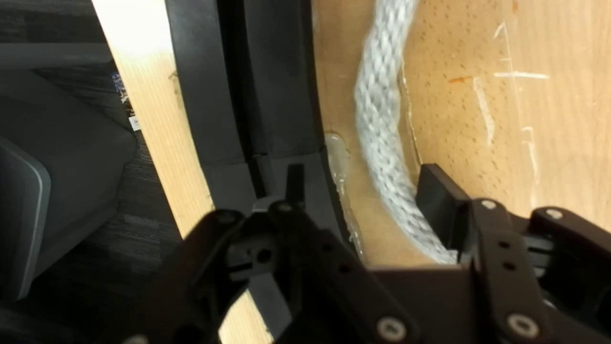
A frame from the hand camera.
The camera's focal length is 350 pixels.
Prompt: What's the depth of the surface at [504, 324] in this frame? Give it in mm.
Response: 69

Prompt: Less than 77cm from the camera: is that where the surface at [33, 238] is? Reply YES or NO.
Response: NO

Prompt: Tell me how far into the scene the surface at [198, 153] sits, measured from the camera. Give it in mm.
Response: 178

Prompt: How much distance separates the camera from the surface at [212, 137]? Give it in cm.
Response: 17.3

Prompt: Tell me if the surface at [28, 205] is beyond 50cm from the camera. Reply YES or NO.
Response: YES

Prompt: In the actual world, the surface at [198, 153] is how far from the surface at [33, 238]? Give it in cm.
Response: 113.6

